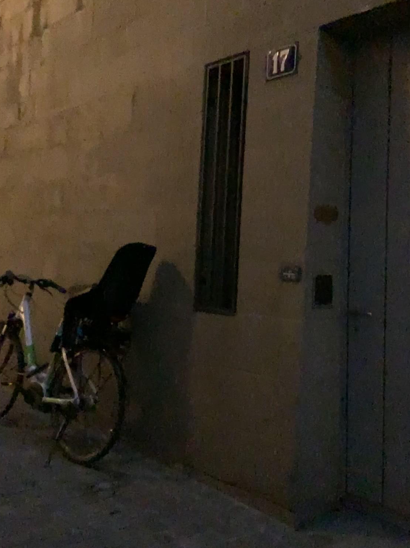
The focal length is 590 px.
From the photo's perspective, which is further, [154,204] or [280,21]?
[154,204]

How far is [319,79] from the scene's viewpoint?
2869 millimetres

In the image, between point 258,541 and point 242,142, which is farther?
point 242,142

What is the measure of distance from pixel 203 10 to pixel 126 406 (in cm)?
234

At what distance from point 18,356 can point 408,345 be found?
2581 mm

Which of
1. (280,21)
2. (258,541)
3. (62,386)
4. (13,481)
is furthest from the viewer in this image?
(62,386)

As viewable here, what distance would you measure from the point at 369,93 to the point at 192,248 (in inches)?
51.0

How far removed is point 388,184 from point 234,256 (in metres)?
0.87

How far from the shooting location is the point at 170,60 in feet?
11.8

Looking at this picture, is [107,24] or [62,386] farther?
[107,24]

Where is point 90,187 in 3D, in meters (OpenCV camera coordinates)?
(-0.83, -0.63, 4.22)

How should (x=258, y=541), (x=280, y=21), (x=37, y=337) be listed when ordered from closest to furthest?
(x=258, y=541), (x=280, y=21), (x=37, y=337)

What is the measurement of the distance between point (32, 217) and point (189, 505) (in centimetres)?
283

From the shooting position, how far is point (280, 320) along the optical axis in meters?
2.88

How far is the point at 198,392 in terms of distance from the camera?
3.30 m

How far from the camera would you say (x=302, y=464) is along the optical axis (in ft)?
9.53

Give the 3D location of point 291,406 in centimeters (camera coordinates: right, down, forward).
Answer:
(41, 63, 283)

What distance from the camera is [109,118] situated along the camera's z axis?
4059mm

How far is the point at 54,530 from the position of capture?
8.90 ft

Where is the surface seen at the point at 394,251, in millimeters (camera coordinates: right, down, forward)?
(882, -107, 2756)

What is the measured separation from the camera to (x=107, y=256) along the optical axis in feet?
13.4

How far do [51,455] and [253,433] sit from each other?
1.30 metres

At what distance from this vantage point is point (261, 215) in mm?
2980
